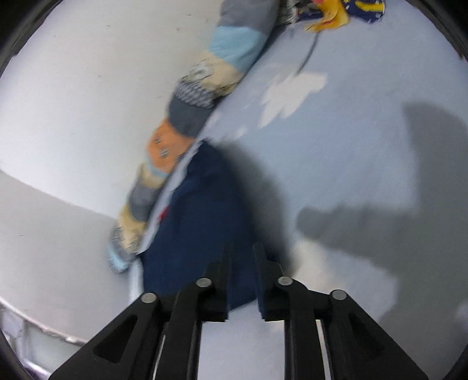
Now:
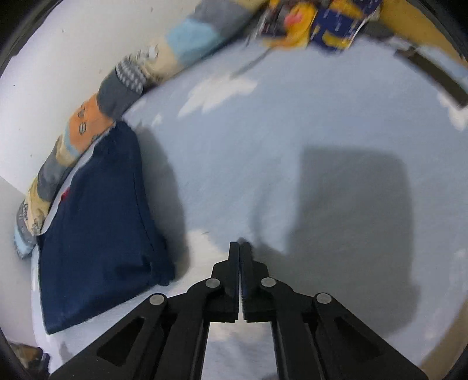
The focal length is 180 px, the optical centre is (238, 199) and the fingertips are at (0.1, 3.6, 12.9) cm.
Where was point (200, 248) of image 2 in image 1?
[311, 254]
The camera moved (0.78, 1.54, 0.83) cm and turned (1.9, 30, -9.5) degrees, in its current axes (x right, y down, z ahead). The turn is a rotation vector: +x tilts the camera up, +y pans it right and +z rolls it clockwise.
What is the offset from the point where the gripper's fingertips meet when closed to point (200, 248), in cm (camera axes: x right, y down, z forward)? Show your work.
In image 1: (311, 254)
Lens distortion: too large to triangulate
Depth by eye ≈ 13.5 cm
Right of the camera ≈ -2.9 cm
Down from the camera ≈ 3.9 cm
From the fingertips = (right, down, depth) − fingertips = (-2.9, 3.9, 13.5) − (0.1, 3.6, 12.9) = (-3.0, 0.3, 0.6) cm
Between the fingers? maybe
